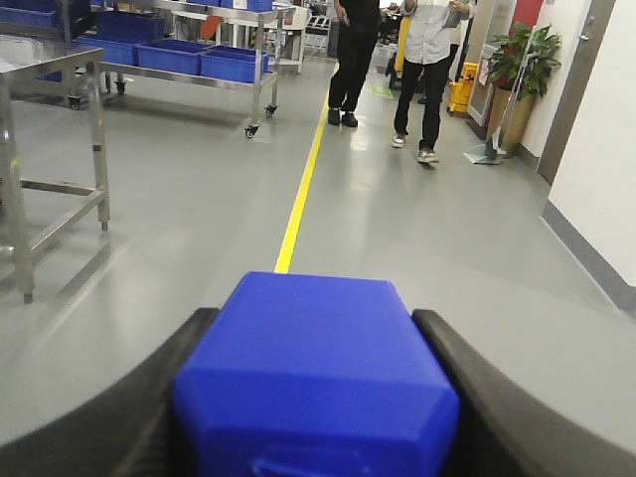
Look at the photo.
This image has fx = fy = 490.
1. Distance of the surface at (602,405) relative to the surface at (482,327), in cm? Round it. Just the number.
45
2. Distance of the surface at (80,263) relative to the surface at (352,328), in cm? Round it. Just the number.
206
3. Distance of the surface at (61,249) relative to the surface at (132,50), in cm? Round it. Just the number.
213
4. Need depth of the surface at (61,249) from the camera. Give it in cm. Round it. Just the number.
200
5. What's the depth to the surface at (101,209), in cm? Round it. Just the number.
215
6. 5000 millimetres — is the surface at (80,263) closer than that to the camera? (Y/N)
Y
